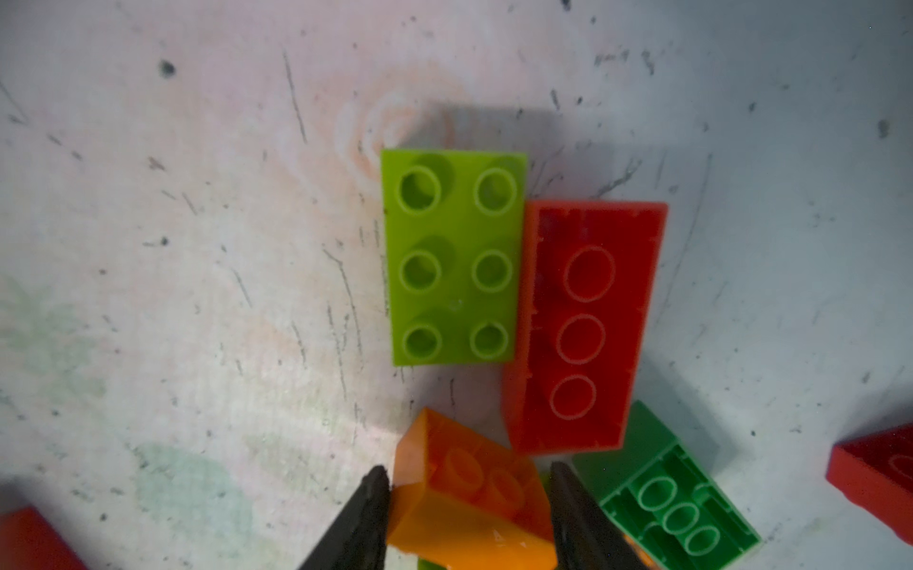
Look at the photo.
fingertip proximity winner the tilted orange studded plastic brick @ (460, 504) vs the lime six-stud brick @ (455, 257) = the tilted orange studded plastic brick
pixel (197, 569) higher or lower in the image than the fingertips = lower
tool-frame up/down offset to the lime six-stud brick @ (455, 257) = up 6 centimeters
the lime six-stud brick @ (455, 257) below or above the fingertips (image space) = above
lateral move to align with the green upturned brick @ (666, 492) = right 7 centimeters
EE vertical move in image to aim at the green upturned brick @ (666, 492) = down
